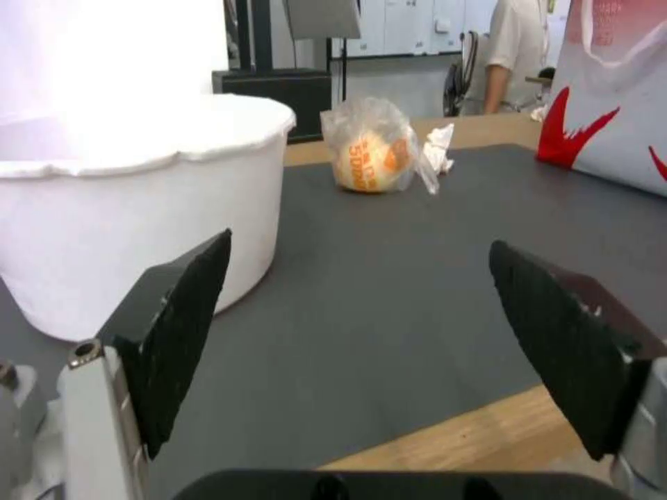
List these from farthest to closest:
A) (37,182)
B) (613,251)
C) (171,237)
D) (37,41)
(37,41)
(613,251)
(171,237)
(37,182)

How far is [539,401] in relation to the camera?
176mm

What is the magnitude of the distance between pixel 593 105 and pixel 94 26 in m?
0.780

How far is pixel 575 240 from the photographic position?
1.014 ft

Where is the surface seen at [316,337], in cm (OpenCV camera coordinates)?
(-1.1, 4.1, 21.4)

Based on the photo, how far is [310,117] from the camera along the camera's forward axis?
0.608 metres

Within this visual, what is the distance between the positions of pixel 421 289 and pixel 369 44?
2838 mm

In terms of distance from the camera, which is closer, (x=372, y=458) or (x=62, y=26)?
(x=372, y=458)

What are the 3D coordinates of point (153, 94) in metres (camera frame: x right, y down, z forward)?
(-0.344, -0.225, 0.641)

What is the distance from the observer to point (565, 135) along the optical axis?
0.476 meters

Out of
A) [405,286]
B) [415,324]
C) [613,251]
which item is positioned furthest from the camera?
[613,251]

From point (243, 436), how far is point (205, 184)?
99 millimetres

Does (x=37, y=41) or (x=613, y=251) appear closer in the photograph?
(x=613, y=251)

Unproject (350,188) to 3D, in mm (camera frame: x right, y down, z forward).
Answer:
(21, -57, 414)

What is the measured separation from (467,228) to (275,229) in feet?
0.620

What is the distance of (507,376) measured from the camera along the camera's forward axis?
0.189 meters

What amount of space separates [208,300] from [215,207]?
90 millimetres

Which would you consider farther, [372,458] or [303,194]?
[303,194]

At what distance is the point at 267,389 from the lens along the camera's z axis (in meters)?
0.184

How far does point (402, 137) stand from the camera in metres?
0.388

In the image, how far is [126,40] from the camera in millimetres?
604

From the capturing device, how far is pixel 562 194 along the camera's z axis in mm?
399

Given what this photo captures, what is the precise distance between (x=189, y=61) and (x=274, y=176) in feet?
1.723
